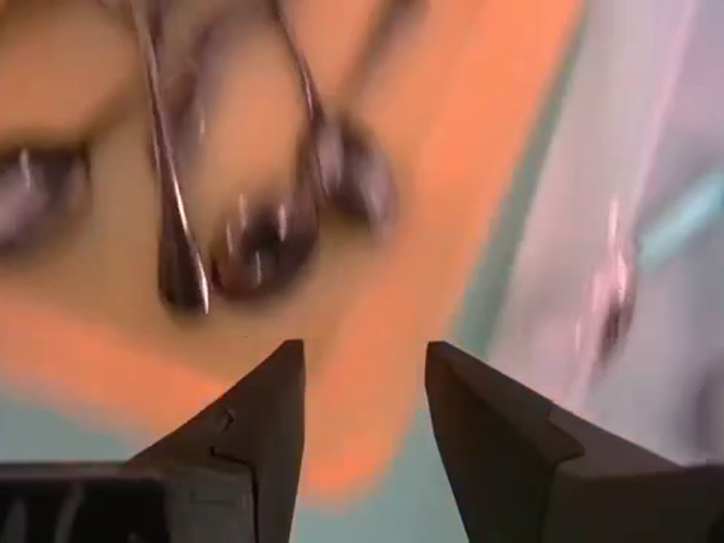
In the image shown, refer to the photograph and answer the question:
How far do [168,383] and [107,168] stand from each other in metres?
0.10

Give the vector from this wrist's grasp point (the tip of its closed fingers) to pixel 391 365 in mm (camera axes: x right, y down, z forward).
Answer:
(9, 16, 78)

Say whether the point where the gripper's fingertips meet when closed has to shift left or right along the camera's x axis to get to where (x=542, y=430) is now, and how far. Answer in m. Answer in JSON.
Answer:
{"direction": "right", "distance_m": 0.023}

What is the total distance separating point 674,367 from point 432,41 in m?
0.25

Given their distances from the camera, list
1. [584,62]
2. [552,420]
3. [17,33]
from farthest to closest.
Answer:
[584,62] > [17,33] > [552,420]

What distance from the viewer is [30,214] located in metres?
0.17

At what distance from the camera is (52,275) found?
0.19 metres

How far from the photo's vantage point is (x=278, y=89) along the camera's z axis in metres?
0.22

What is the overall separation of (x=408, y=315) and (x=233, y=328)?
79 millimetres

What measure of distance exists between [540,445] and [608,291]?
24.5cm

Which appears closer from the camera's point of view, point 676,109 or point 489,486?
point 489,486

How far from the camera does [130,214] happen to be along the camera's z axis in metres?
0.20

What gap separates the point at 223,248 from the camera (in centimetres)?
21.6

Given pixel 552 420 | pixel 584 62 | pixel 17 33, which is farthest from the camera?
pixel 584 62

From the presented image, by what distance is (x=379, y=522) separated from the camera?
0.25m

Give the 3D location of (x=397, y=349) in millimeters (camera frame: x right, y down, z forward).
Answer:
(13, 30, 190)

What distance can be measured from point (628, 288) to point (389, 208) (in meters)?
0.16

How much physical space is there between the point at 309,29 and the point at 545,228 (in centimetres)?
14.7

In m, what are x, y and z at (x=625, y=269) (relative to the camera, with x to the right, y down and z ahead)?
(0.149, -0.001, 0.289)

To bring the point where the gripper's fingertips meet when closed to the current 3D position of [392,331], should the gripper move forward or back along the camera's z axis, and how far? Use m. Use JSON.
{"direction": "forward", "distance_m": 0.088}

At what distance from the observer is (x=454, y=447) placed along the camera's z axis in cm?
9.1

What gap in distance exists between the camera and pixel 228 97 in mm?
217

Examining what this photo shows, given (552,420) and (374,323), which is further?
(374,323)

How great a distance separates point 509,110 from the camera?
8.46 inches

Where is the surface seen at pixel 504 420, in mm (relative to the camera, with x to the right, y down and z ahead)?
(20, 21, 71)

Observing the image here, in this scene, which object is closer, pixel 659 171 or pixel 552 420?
pixel 552 420

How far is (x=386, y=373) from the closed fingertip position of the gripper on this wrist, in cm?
8.1
